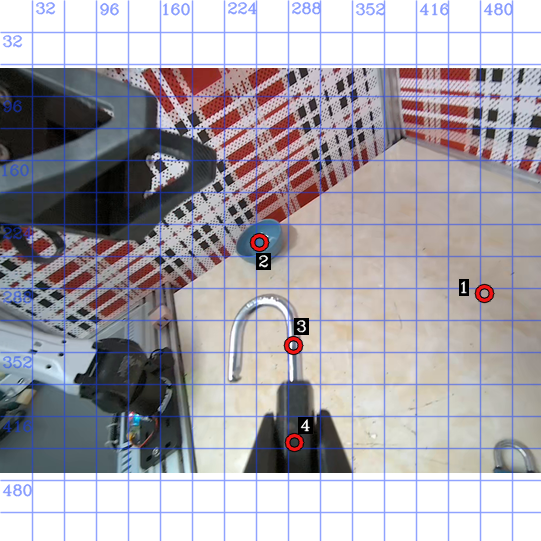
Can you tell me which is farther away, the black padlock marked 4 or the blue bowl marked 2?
blue bowl

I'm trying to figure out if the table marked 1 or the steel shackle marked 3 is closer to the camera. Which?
steel shackle

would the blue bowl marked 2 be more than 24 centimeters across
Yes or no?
No

